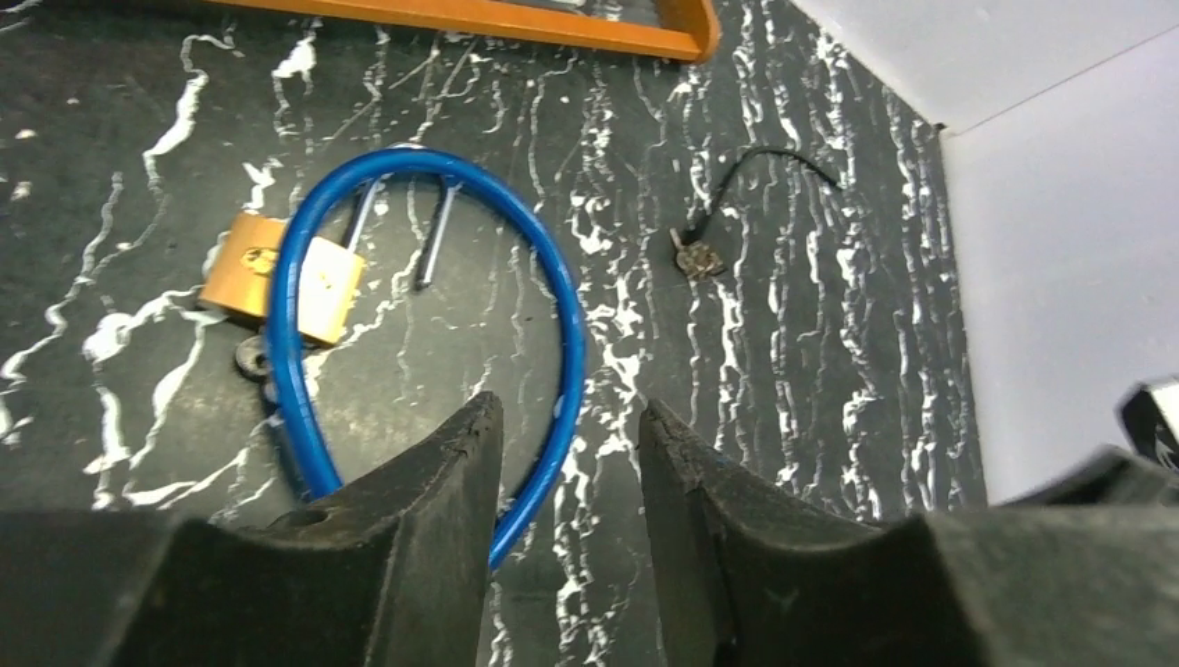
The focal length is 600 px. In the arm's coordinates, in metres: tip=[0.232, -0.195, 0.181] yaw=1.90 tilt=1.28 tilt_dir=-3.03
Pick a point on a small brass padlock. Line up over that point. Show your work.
Small brass padlock: pixel (235, 291)
Going straight down, the gripper lands at: (364, 472)
Gap right in the image ≈ -0.067 m
Gap up in the image ≈ 0.068 m
Image right, in the arm's axes = (cos(yaw), sin(yaw)) = (cos(1.90), sin(1.90)) = (-0.323, 0.946)
Image up, in the arm's axes = (-sin(yaw), cos(yaw)) = (-0.946, -0.323)
Move = gap right × image right + gap up × image up = -0.067 × (-0.323, 0.946) + 0.068 × (-0.946, -0.323) = (-0.043, -0.085) m
New position = tip + move = (0.232, -0.195) + (-0.043, -0.085) = (0.189, -0.280) m
Distance to move = √((-0.043)² + (-0.085)²) = 0.095 m
Lined up to begin with (within 0.02 m)? 0.095 ≥ 0.02, so no
